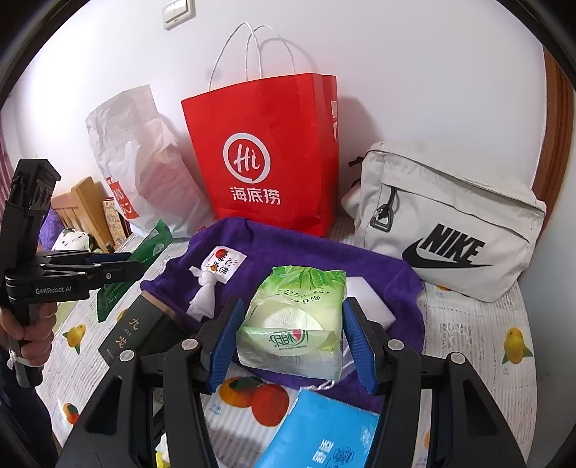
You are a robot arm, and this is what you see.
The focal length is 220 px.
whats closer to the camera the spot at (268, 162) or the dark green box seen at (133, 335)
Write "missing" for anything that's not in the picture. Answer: the dark green box seen at (133, 335)
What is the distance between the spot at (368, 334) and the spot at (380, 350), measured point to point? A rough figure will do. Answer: about 0.01 m
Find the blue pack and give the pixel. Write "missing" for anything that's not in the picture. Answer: (324, 432)
